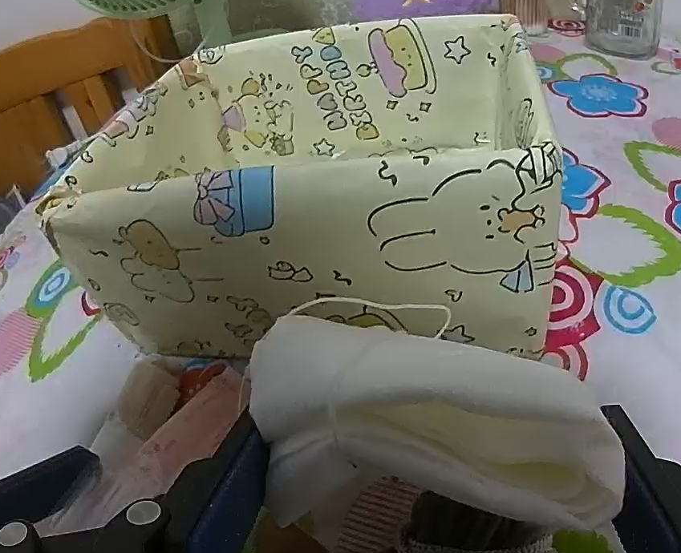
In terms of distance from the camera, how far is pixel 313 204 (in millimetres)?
142

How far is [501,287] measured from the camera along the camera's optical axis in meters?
0.155

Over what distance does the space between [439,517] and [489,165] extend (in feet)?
0.296

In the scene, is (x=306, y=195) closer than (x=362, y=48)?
Yes

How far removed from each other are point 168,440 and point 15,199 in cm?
99.6

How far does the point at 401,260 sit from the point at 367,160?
34mm

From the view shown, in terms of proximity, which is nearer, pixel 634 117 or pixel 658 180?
pixel 658 180

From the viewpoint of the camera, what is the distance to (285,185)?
0.463 feet

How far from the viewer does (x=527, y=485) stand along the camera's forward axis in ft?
0.251

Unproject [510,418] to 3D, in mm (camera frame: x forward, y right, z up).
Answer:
(78, 28, -24)

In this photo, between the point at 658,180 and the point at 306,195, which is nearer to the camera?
the point at 306,195

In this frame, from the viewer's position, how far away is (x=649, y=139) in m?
0.283

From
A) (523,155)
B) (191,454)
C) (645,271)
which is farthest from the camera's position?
(645,271)

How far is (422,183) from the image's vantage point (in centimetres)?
13.2

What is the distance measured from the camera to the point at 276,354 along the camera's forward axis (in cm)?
11.2

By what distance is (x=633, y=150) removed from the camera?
277 mm

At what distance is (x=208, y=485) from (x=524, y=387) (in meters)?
0.061

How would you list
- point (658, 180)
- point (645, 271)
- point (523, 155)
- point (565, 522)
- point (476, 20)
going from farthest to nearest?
point (658, 180)
point (476, 20)
point (645, 271)
point (523, 155)
point (565, 522)

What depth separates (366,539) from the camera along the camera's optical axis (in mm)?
154

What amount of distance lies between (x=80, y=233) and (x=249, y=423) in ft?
0.368

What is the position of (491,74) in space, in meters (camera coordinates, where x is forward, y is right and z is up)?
(0.244, 0.078, 0.111)

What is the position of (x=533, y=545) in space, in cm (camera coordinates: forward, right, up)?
(9.3, 4.1, -6.1)

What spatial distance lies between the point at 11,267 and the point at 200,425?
287 millimetres
